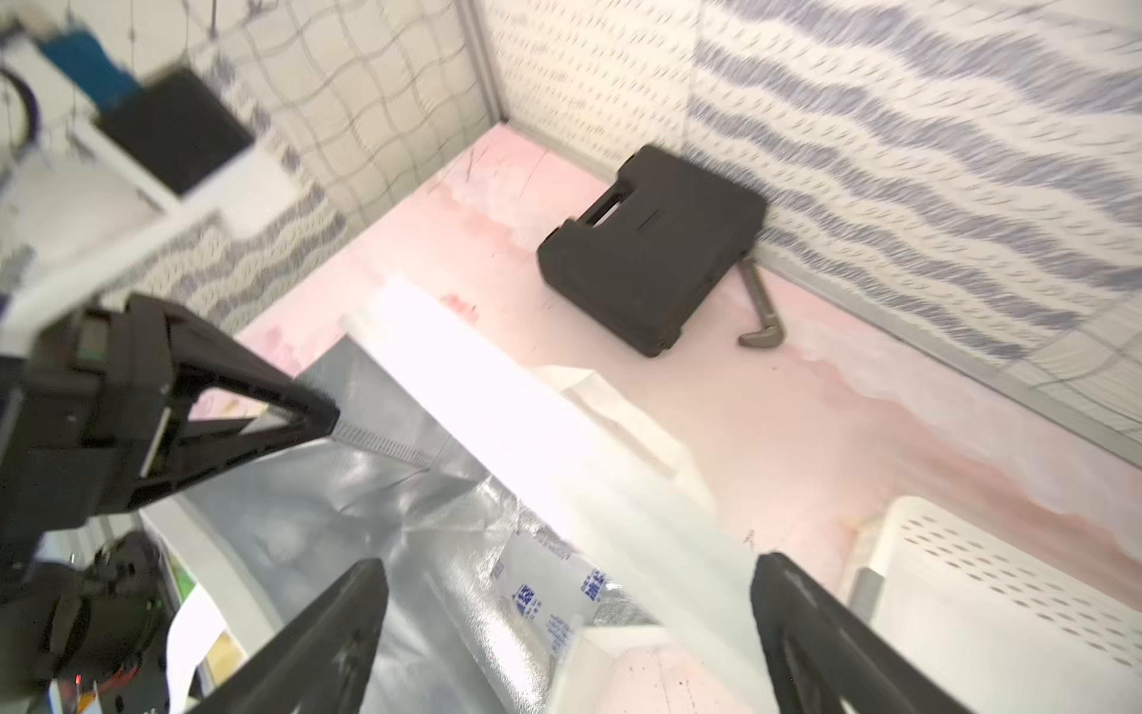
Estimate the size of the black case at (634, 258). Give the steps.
True size ≈ 23.0 cm
Endpoints: (590, 315), (706, 170)
Size in the image = √((706 - 590)² + (315 - 170)²) = 186 px
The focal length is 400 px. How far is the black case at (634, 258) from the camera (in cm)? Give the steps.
Depth = focal length × true size / size in the image = 400 × 23.0 / 186 = 49.5 cm
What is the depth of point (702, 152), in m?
0.511
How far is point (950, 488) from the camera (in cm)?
37.0
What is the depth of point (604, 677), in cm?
34.1
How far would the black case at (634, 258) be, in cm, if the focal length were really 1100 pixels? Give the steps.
Depth = focal length × true size / size in the image = 1100 × 23.0 / 186 = 136.0 cm
